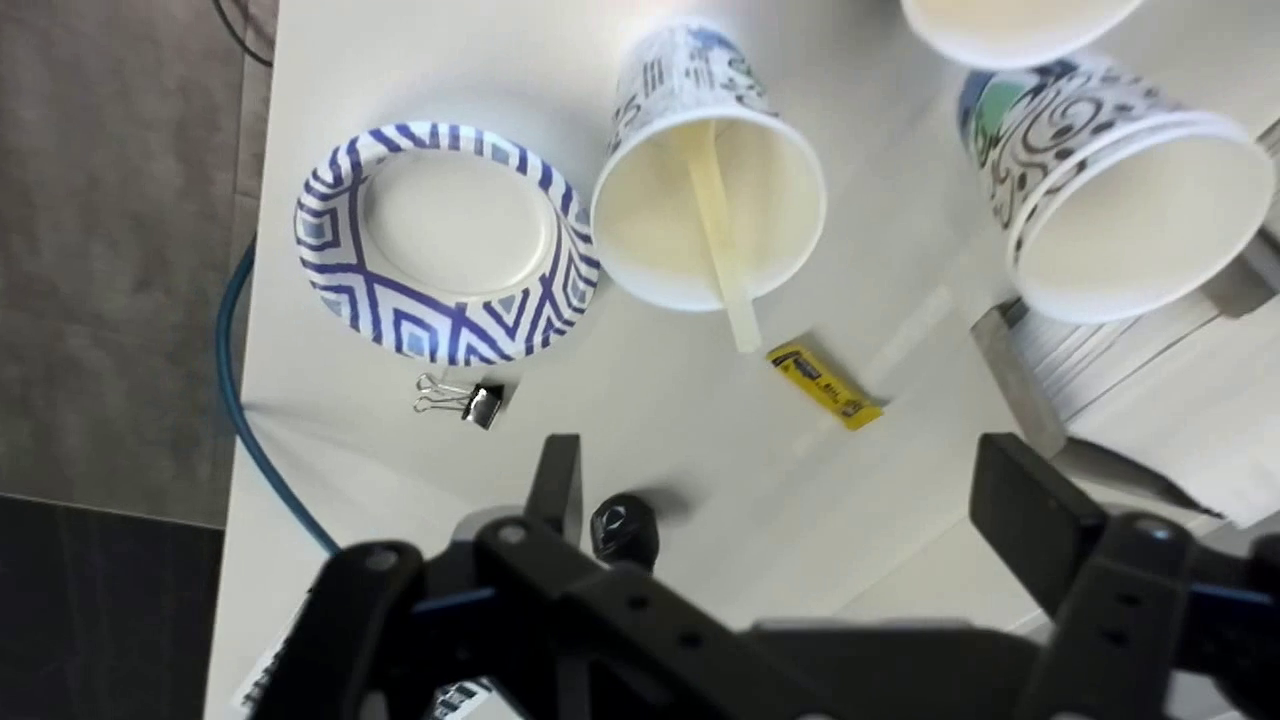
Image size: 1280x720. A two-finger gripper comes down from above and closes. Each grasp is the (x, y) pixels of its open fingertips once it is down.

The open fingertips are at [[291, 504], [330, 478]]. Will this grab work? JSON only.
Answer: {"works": true}

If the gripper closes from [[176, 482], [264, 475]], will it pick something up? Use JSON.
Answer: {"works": false, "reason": "misses"}

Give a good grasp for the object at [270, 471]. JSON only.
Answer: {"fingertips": [[261, 481], [317, 463]]}

